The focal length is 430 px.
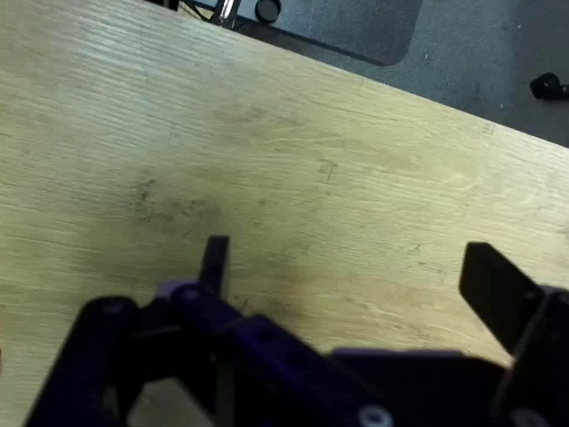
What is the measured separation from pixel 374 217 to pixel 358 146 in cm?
6.2

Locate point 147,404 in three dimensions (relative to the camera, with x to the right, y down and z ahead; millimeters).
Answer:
(-109, 151, 338)

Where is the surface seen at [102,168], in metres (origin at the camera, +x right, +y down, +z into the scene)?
(-0.129, -0.032, 0.301)

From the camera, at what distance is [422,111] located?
36.6 centimetres

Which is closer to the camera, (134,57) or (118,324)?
(118,324)

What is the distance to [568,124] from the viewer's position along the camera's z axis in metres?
1.533

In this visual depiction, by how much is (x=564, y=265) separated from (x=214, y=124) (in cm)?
36.1

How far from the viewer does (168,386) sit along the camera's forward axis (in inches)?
13.42

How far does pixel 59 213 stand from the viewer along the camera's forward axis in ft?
0.976

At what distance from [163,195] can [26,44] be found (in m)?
0.132

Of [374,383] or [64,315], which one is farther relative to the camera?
[64,315]

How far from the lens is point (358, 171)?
35.8 centimetres

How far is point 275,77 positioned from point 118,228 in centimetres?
16.1

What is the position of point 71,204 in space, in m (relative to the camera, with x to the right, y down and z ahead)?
(-0.151, -0.006, 0.299)

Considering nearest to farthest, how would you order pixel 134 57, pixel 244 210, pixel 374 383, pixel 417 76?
pixel 374 383, pixel 134 57, pixel 244 210, pixel 417 76

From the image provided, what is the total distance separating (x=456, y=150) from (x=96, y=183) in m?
0.292

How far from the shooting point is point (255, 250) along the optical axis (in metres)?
0.345

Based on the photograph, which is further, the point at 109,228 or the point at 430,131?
the point at 430,131

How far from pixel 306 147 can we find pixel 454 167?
0.135 meters

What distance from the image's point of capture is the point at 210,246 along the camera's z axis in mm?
149

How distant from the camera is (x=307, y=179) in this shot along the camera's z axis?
1.137 feet

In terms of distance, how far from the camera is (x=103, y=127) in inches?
11.66

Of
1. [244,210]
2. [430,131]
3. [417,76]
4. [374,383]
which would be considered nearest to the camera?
[374,383]
